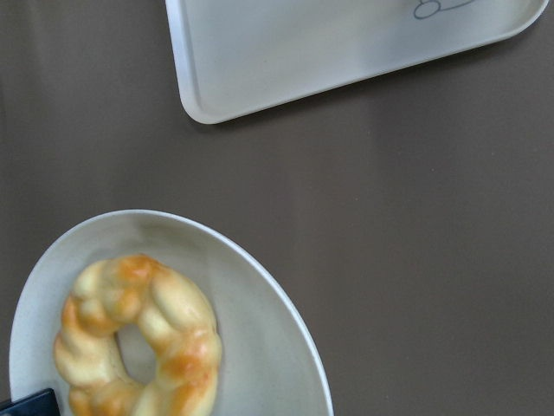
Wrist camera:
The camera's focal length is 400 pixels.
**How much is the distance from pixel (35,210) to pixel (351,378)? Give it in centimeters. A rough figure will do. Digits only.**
42

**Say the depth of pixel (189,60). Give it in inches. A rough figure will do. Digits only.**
16

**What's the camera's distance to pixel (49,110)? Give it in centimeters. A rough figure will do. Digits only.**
48

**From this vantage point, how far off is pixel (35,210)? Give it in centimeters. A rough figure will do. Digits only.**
50

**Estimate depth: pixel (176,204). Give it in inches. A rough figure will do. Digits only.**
16

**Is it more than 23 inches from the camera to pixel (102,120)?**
No.

